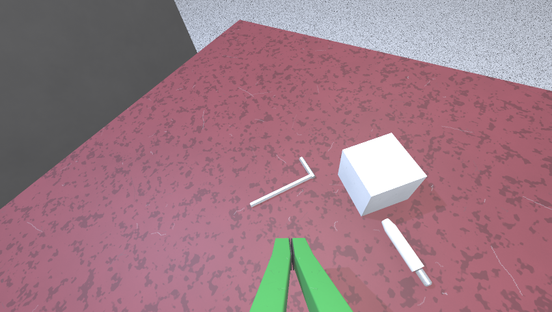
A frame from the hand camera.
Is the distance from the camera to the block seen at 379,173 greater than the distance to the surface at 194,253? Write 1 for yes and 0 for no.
0
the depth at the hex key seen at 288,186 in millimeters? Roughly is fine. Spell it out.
Two hundred seventeen millimetres
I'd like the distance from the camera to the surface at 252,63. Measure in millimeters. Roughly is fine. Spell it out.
Three hundred thirty-eight millimetres
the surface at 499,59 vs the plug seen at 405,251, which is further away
The surface at 499,59
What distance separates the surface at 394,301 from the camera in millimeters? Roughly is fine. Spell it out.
One hundred sixty-two millimetres
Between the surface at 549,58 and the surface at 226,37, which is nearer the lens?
The surface at 226,37
